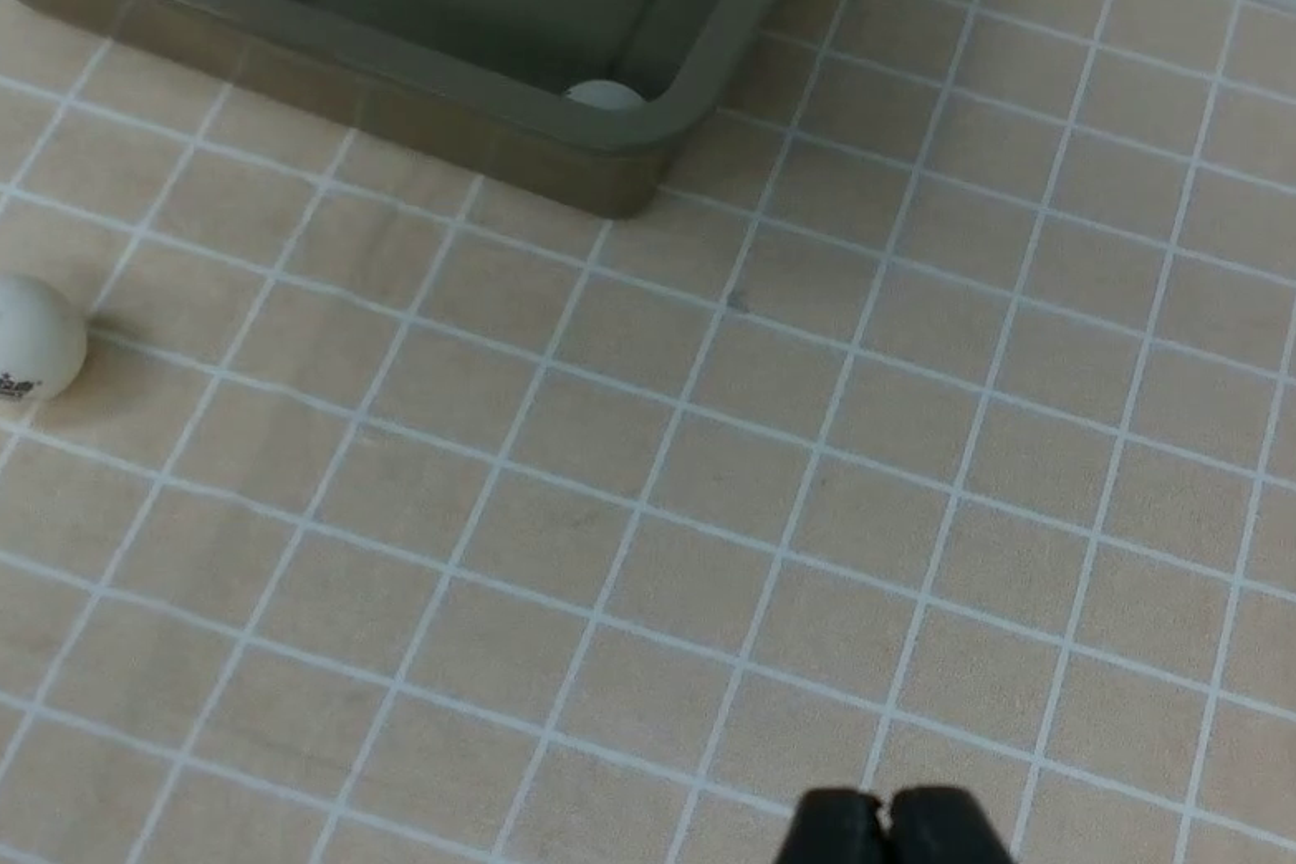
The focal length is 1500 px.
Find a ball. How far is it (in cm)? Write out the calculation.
Position in the image: (12, 331)
Opposite edges: (13, 275), (13, 401)
Size in pixels = 401 - 275 = 126 px
Actual size: about 3.8 cm
Distance = focal length * actual size / size in pixels = 1500 * 3.8 / 126 = 45.2 cm
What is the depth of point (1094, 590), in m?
0.48
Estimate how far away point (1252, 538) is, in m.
0.50
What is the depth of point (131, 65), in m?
0.53
